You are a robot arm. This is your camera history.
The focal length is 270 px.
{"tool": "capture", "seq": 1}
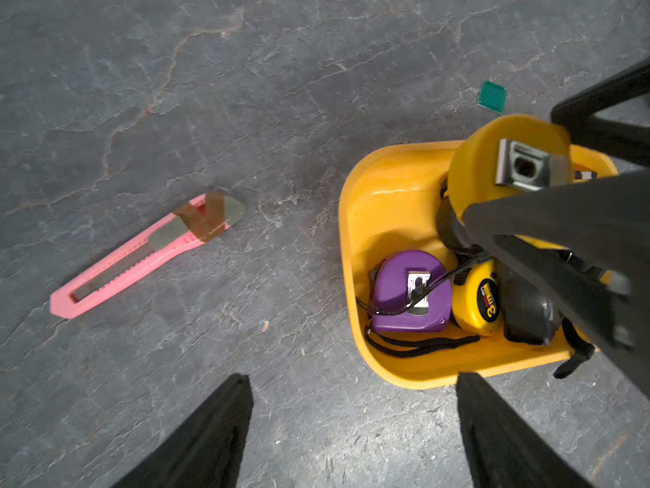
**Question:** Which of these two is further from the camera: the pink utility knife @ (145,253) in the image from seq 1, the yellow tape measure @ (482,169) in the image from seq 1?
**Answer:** pink utility knife

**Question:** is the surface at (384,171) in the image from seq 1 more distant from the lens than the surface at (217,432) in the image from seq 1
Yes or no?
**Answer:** yes

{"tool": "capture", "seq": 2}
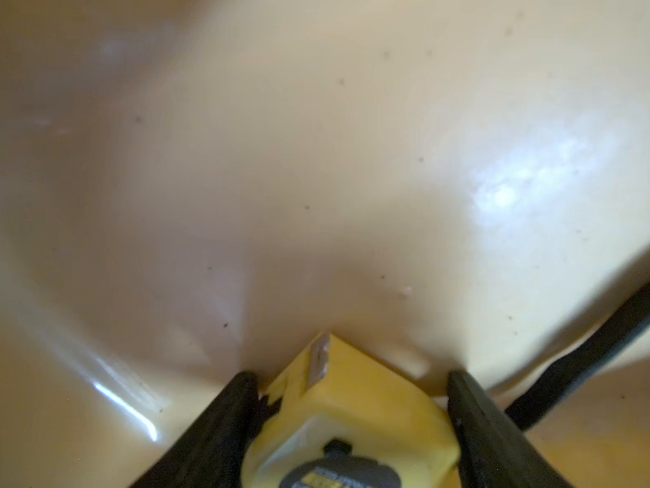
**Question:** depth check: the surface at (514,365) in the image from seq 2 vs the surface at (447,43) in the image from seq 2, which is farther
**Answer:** surface at (514,365) in the image from seq 2

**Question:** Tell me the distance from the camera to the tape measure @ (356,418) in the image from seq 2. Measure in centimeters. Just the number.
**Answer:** 6.4

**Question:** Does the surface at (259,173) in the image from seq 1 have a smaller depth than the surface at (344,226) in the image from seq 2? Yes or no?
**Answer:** no

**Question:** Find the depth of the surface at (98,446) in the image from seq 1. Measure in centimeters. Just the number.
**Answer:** 23.0

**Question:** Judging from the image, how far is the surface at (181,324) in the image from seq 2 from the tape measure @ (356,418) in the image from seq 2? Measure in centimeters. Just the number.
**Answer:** 5.7

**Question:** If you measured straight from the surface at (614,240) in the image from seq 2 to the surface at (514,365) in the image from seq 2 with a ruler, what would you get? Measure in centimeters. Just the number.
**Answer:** 4.8

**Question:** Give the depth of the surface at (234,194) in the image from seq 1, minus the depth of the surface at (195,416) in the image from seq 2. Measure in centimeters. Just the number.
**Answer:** 14.3

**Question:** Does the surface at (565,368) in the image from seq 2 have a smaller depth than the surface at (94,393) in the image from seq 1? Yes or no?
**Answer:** yes

